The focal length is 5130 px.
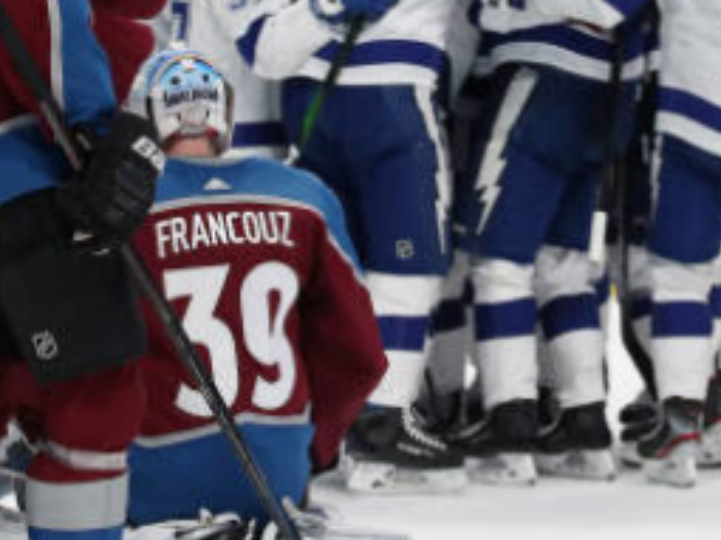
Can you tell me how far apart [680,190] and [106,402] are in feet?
14.6

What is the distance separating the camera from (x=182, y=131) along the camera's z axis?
741 cm

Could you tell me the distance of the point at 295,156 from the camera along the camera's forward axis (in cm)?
1083

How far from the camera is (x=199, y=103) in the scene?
7.29 meters

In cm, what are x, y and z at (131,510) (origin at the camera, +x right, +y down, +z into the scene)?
(-33, 35, 742)

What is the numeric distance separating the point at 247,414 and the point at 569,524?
88.5 inches

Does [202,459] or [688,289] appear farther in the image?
[688,289]

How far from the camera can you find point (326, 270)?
7.58 m

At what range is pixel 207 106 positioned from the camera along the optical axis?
7311 mm

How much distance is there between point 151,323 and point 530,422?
10.6 ft

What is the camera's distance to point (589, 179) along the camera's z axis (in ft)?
35.8

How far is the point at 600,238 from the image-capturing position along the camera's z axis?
414 inches

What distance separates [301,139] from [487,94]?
61 centimetres

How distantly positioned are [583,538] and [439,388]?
2.09m

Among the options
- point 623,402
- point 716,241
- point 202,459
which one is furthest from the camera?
point 623,402

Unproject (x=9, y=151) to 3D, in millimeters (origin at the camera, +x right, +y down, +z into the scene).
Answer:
(-410, -139, 5994)

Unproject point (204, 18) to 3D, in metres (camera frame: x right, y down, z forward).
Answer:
(-0.34, -0.56, 11.31)

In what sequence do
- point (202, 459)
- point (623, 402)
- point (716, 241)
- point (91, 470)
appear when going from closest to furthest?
point (91, 470), point (202, 459), point (716, 241), point (623, 402)

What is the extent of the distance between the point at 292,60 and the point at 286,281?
3.06 meters

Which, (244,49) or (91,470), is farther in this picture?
(244,49)

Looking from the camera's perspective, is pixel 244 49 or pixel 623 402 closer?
pixel 244 49

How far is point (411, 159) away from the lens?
411 inches

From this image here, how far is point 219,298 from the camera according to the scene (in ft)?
24.6
